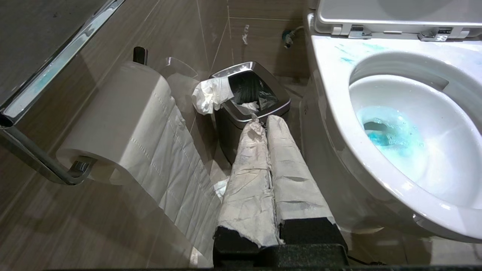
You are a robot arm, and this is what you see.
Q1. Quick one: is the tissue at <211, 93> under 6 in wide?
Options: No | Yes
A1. Yes

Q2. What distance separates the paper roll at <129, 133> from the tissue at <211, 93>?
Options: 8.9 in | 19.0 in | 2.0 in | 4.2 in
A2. 19.0 in

